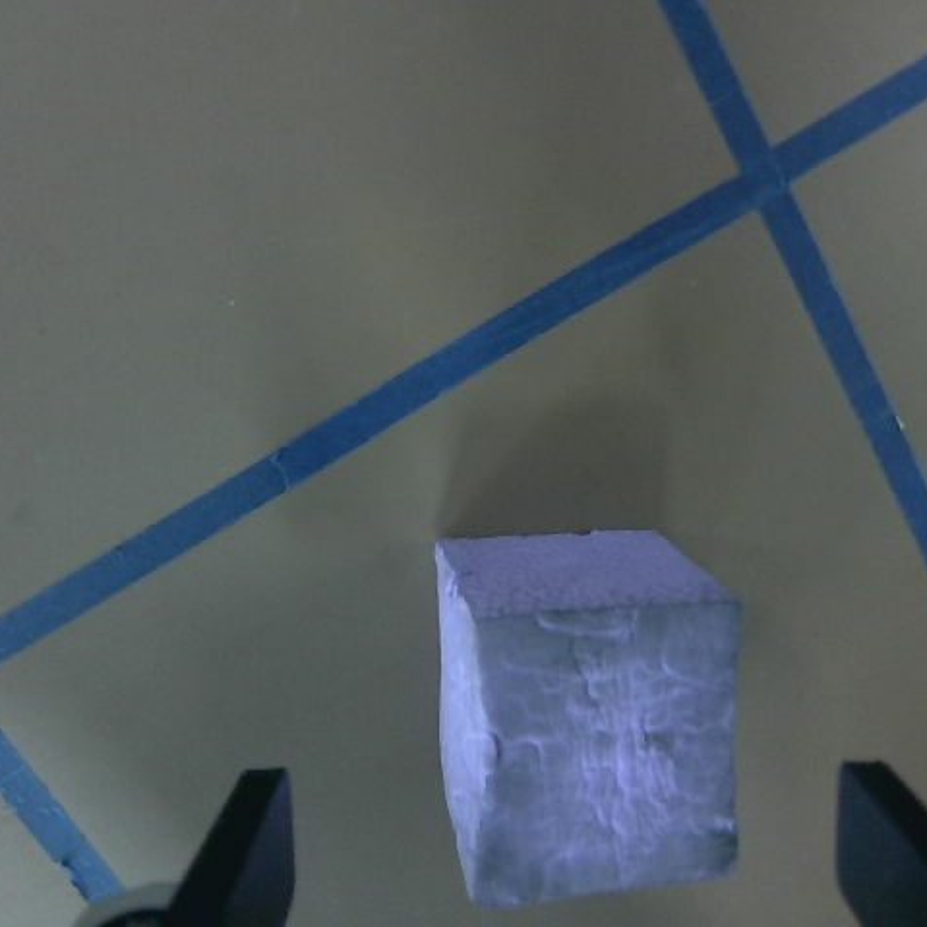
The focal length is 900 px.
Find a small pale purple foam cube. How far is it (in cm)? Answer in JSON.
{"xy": [587, 709], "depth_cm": 18.0}
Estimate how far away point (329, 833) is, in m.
0.239
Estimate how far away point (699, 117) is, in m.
0.223
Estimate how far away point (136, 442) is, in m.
0.215
